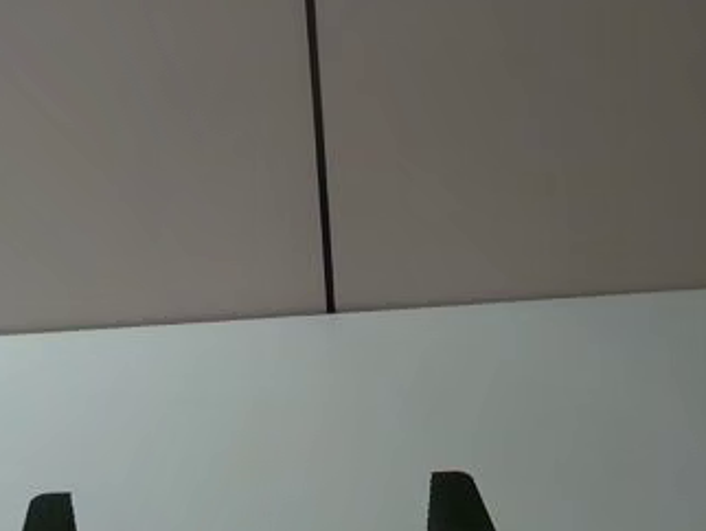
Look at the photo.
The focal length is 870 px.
How far does the camera sit from the point at (503, 417)? Tell me briefly.
Approximately 16.0 in.
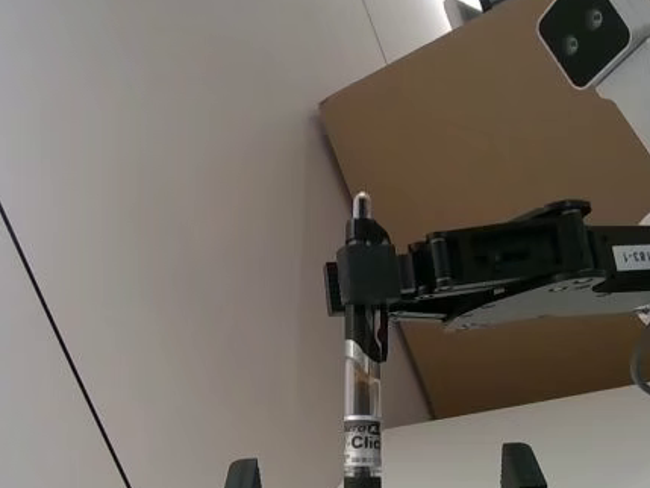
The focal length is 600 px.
How far does the camera sit from the point at (102, 234)? Tell me briefly.
Approximately 22.7 in.
